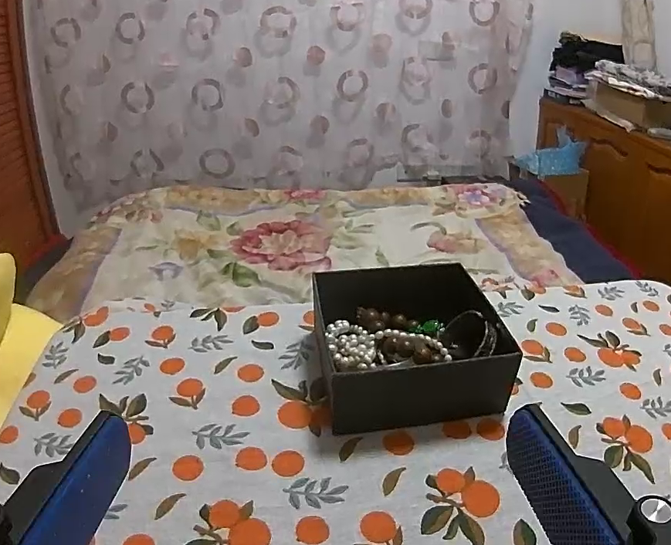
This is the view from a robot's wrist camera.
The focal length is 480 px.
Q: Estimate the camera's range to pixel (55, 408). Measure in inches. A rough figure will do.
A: 12 inches
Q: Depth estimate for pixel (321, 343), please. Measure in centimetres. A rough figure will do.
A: 34 centimetres
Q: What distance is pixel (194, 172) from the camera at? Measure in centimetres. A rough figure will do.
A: 212 centimetres
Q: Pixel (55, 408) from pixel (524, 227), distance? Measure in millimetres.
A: 1263 millimetres
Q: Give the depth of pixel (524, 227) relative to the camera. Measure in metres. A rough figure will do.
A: 1.29 metres
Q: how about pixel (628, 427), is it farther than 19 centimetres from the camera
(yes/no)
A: yes
